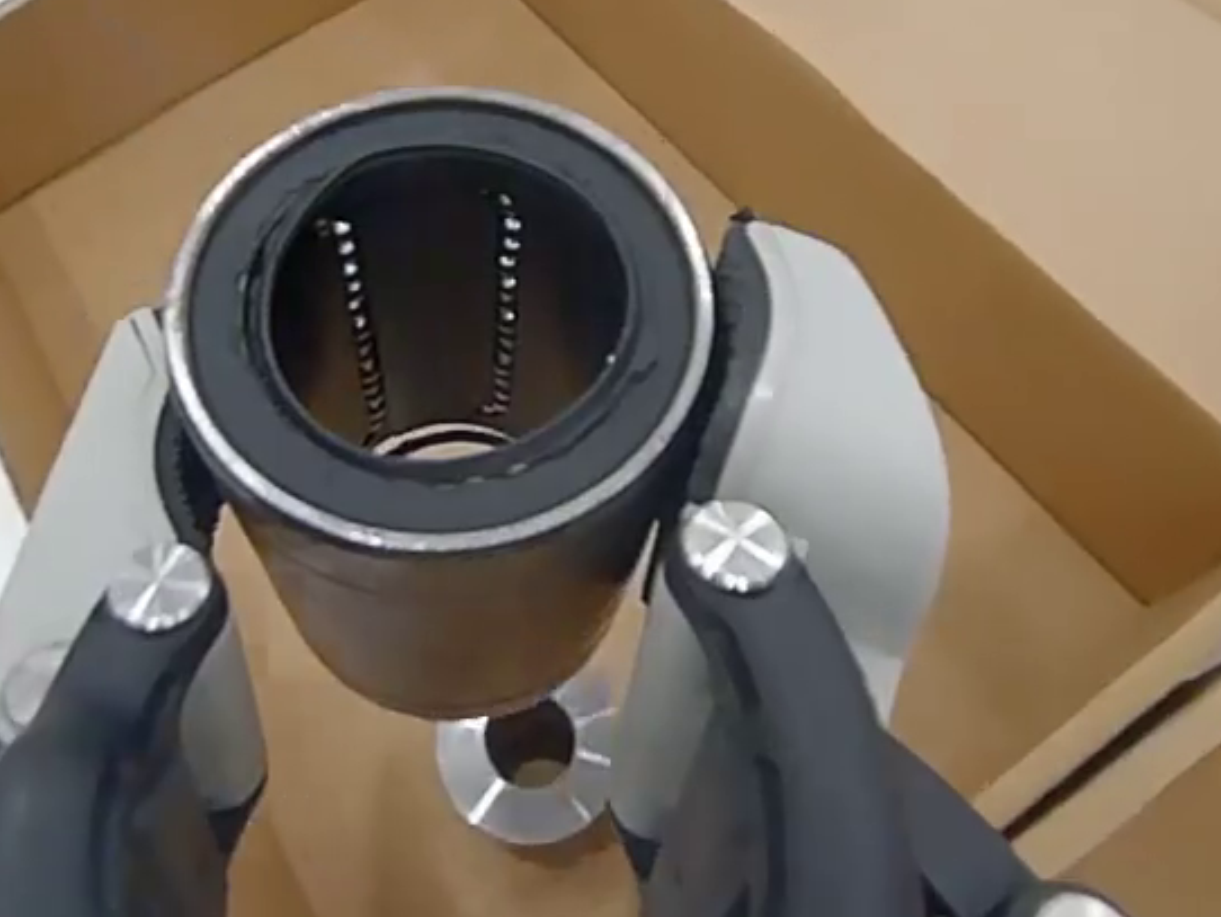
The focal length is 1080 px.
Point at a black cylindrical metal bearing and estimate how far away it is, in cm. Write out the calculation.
Location: (426, 537)
Edge pixels: (236, 515), (704, 248)
Size in pixels = sqrt((704 - 236)^2 + (515 - 248)^2) = 539 px
Actual size: about 5.2 cm
Depth = focal length * actual size / size in pixels = 1080 * 5.2 / 539 = 10.4 cm
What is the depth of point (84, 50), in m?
0.348
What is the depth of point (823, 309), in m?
0.105
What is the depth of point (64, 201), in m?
0.368
